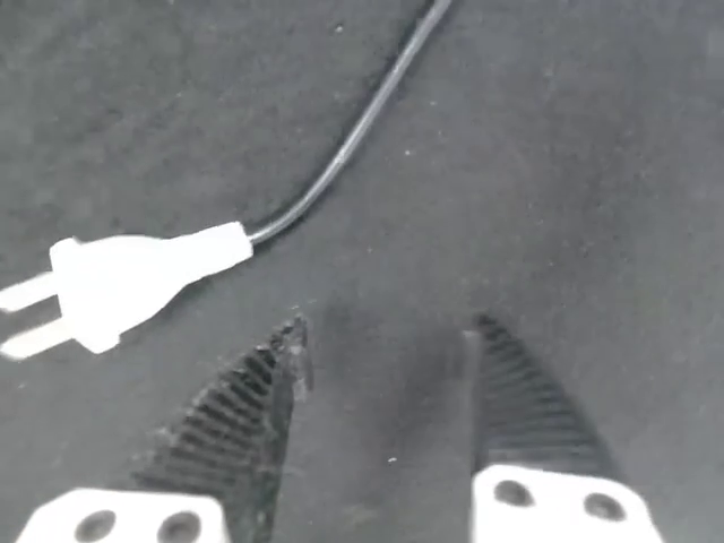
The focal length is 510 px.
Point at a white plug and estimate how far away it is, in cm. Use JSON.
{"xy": [114, 282], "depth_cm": 11.9}
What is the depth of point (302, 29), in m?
0.108
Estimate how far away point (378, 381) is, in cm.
14.6
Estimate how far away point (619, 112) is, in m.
0.130
